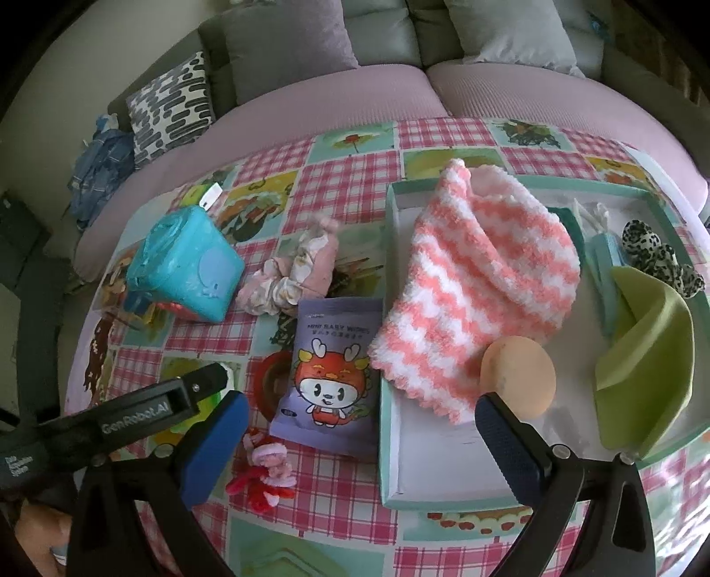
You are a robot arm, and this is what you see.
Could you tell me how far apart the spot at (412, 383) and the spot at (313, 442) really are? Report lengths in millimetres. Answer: 67
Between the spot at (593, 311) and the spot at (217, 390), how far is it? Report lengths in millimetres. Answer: 271
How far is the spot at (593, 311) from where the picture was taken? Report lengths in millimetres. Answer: 144
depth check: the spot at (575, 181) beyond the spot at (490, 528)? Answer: Yes.
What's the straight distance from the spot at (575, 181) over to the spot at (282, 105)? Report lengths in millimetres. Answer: 638
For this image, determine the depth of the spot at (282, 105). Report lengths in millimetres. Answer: 501
